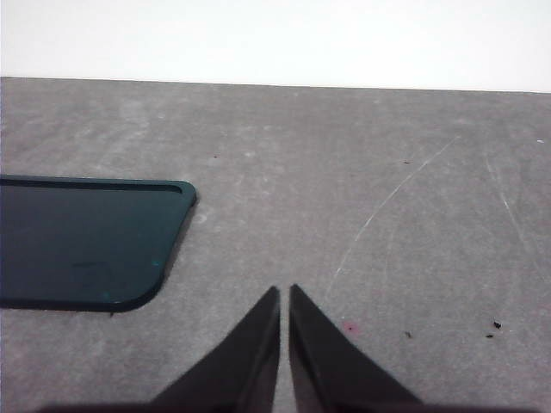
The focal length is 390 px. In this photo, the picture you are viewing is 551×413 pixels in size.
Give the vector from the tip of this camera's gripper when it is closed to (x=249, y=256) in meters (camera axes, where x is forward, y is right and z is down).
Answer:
(0.187, -0.027, 0.012)

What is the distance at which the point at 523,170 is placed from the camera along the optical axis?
1.452ft

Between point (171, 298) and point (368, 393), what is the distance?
8.86 inches

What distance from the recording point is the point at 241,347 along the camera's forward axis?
0.08m

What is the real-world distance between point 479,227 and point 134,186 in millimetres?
327

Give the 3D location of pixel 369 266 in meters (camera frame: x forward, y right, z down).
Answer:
(0.304, 0.068, 0.048)

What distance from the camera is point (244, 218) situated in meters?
0.35

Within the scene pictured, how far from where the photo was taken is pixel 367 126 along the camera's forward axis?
1.790 feet

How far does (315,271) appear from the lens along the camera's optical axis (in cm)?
29.7

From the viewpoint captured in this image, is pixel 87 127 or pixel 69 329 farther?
pixel 87 127

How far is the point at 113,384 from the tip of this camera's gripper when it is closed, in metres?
0.15

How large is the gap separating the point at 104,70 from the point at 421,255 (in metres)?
0.62

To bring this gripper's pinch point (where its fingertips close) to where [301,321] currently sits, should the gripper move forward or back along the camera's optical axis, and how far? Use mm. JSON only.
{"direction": "back", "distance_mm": 27}

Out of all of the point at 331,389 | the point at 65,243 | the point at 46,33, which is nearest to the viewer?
the point at 331,389

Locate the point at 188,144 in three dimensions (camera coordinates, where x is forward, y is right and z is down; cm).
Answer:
(48.3, -11.7, -7.6)

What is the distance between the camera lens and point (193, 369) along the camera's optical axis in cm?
7.6

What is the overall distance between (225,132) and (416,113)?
291mm

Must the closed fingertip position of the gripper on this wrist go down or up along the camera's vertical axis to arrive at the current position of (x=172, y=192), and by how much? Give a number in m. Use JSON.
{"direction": "up", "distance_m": 0.043}

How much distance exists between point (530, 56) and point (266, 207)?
1.844ft

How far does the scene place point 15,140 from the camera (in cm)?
47.7

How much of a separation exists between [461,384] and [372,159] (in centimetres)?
28.2

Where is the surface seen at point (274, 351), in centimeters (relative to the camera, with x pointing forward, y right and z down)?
(10.1, -0.2, 3.8)

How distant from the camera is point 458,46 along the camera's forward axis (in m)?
0.64

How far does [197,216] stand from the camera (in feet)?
1.16

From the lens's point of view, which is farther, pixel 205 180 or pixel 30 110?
pixel 30 110

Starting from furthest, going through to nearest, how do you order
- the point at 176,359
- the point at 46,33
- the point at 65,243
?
the point at 46,33 > the point at 65,243 > the point at 176,359

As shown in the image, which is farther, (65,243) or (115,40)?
(115,40)
